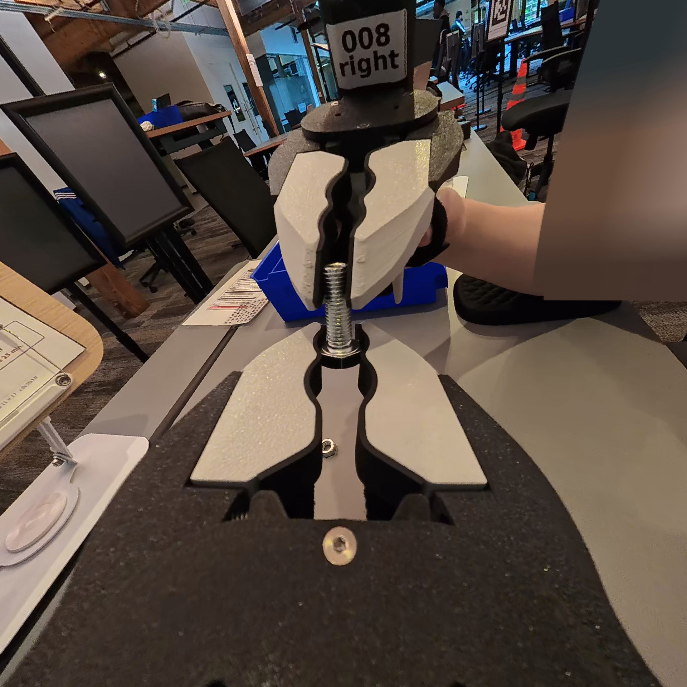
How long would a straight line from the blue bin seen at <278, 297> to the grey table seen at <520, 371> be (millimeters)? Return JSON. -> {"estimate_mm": 358}
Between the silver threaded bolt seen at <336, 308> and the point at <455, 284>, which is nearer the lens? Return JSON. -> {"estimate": "silver threaded bolt seen at <336, 308>"}
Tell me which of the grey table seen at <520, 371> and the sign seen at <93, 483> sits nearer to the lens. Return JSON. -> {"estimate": "grey table"}
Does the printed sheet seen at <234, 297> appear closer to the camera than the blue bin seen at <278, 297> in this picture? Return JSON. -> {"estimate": false}
